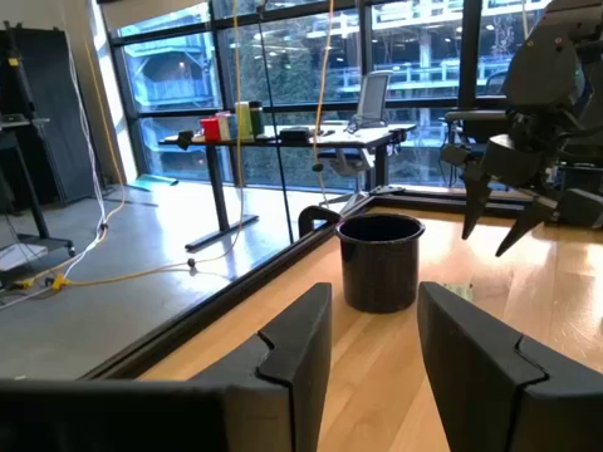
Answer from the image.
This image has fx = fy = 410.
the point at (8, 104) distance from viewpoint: 3.18 m
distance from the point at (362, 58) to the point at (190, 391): 3.39 m
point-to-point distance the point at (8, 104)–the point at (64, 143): 0.66 m
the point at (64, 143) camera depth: 3.81 m
